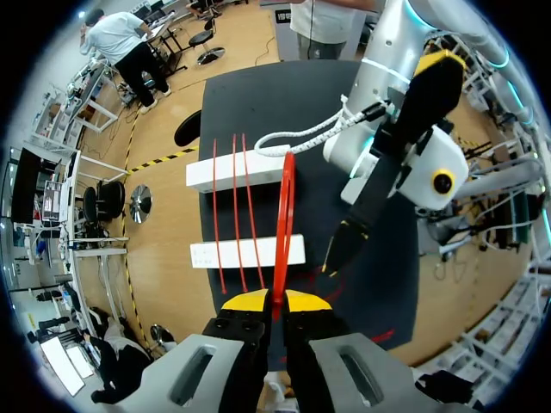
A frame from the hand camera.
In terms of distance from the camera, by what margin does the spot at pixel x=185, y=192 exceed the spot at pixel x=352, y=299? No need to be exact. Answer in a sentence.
Along the optical axis, the spot at pixel x=185, y=192 lies beyond the spot at pixel x=352, y=299 by 0.9 m.
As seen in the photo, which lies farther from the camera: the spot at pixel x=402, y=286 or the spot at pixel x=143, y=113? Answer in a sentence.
From the camera's viewpoint, the farther of the spot at pixel x=402, y=286 and the spot at pixel x=143, y=113 is the spot at pixel x=143, y=113.
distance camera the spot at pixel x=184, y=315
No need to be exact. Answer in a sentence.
The camera is separated from the spot at pixel x=184, y=315 by 1.3 m.
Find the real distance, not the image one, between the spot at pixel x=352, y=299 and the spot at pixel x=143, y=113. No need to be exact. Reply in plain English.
Straight-line distance, the spot at pixel x=352, y=299 to the spot at pixel x=143, y=113: 2.6 m.
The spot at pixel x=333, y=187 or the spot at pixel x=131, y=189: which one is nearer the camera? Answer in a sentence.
Comparing the spot at pixel x=333, y=187 and the spot at pixel x=131, y=189, the smaller distance from the camera belongs to the spot at pixel x=333, y=187.
